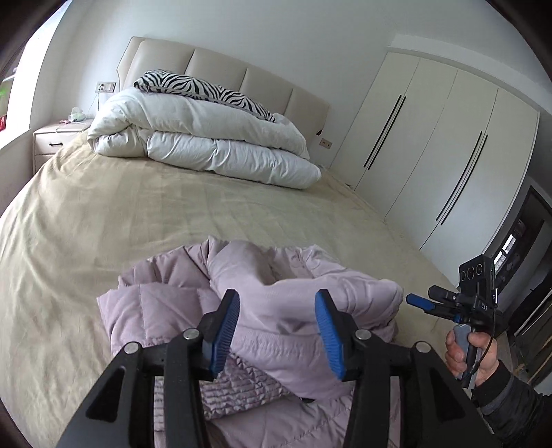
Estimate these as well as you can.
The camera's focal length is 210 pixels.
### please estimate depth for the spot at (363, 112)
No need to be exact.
Approx. 198 centimetres.

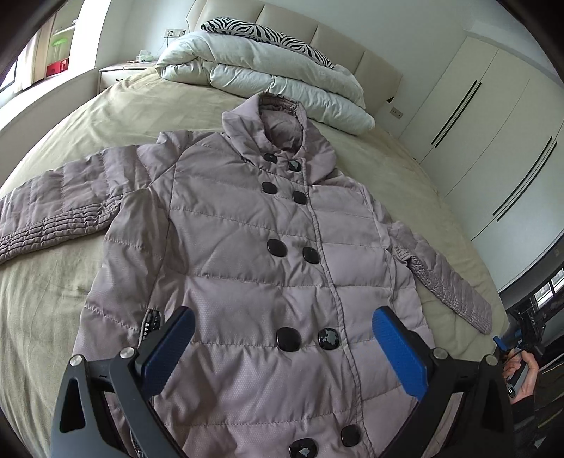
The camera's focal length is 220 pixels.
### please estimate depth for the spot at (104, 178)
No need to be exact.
Approx. 21 centimetres.

